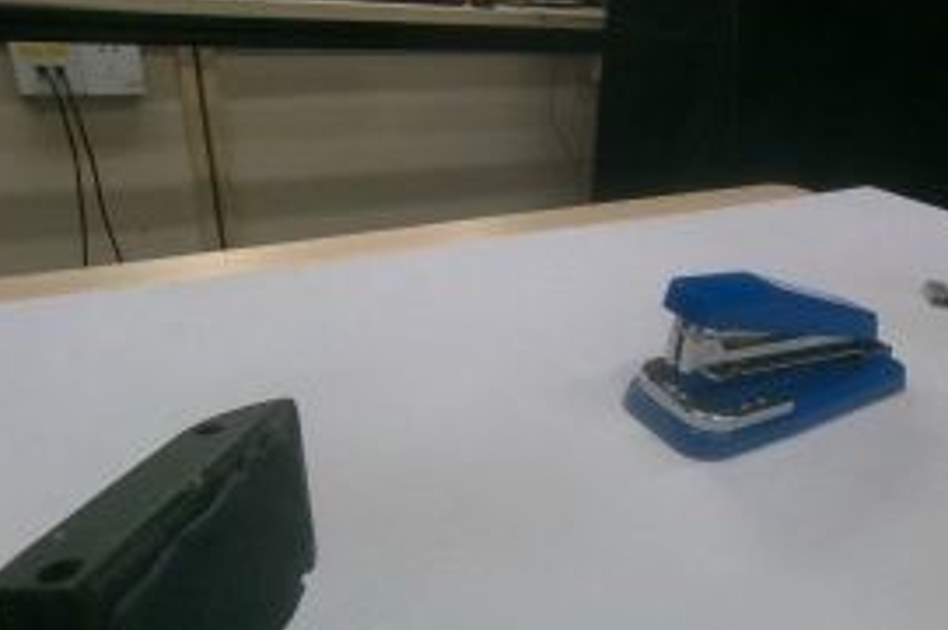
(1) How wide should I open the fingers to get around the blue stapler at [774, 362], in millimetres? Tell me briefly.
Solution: To fit around the blue stapler at [774, 362], the fingers should spread 67 millimetres.
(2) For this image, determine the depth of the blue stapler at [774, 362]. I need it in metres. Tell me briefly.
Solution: The blue stapler at [774, 362] sits 0.317 metres from the camera.
